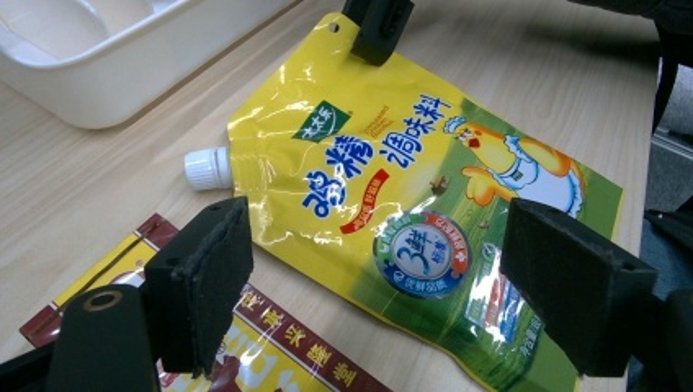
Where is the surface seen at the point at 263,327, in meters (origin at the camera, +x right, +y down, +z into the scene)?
(-0.030, 0.048, 0.129)

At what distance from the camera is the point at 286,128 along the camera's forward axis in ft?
0.639

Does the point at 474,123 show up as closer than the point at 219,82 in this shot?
Yes

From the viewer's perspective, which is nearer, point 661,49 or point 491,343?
point 491,343

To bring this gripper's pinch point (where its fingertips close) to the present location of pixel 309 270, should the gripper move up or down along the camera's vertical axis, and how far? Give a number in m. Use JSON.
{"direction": "down", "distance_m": 0.026}

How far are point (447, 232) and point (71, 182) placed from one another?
0.189m

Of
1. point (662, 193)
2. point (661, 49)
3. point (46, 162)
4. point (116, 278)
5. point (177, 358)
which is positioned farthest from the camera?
point (662, 193)

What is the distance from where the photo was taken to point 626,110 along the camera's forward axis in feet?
0.820

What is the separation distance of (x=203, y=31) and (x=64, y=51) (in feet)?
0.316

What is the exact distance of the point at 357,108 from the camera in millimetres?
205

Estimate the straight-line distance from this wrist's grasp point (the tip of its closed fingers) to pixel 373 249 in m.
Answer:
0.048

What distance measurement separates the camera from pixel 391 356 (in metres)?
0.151

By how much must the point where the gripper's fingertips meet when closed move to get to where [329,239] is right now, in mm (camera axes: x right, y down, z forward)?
(-17, 12, 48)

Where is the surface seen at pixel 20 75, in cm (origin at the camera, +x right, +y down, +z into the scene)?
(-14.8, -5.5, 16.0)

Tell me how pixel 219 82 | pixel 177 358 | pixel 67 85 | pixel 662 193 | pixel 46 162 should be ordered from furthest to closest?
pixel 662 193
pixel 219 82
pixel 46 162
pixel 67 85
pixel 177 358

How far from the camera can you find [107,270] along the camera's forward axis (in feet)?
0.442

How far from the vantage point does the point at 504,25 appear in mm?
293

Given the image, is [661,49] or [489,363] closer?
[489,363]

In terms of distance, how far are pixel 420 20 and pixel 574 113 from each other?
5.37 inches

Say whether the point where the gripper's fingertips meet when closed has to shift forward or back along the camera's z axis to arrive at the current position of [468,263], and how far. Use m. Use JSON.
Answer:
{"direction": "forward", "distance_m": 0.040}

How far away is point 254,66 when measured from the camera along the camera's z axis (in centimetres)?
23.9

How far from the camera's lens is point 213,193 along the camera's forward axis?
18.5cm

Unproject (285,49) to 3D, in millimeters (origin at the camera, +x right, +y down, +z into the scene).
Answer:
(-43, -104, 251)

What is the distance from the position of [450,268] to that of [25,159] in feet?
0.726

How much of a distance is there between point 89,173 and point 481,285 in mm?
200

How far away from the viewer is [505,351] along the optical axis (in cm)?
14.0

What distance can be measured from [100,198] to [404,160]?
0.506 ft
